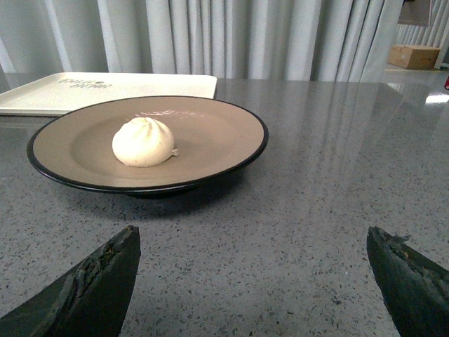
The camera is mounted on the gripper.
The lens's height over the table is 153 millimetres.
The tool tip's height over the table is 83 millimetres.
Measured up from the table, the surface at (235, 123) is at 42 millimetres.
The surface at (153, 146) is 46 millimetres above the table.
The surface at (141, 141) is 51 millimetres above the table.
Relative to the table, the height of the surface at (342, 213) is 0 millimetres.
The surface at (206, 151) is 21 millimetres above the table.
